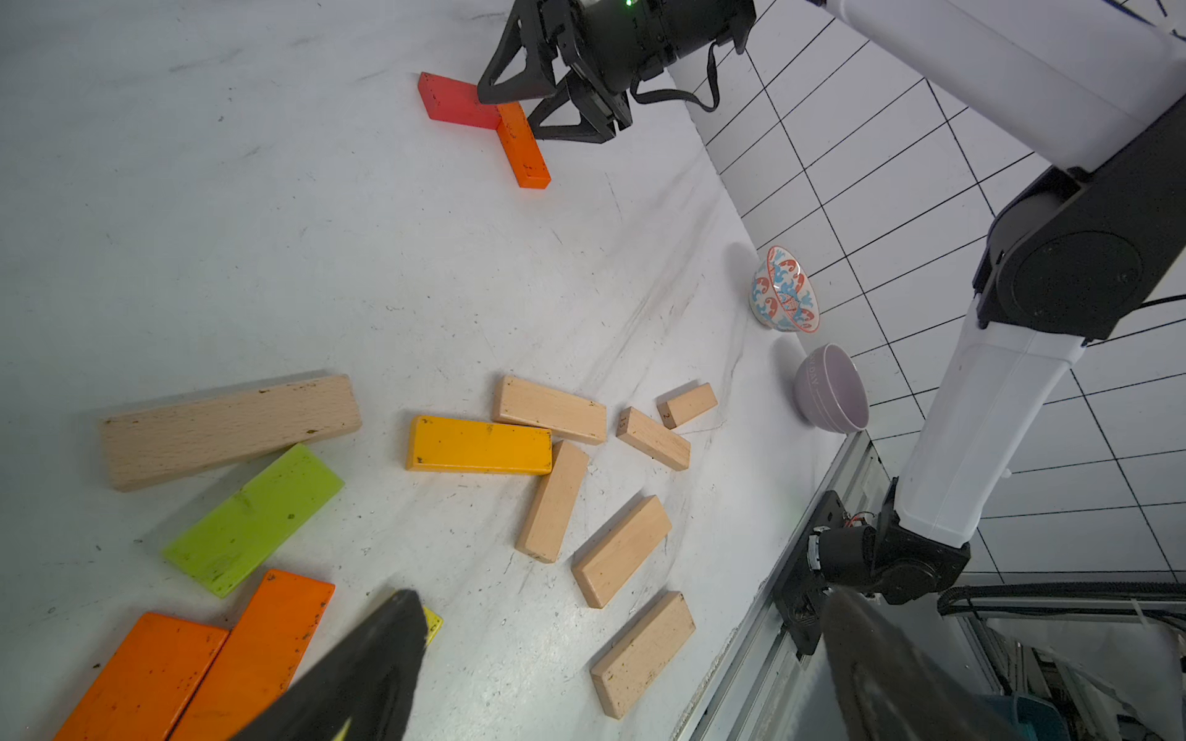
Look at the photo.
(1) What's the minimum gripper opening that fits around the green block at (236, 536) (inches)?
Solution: 1.1 in
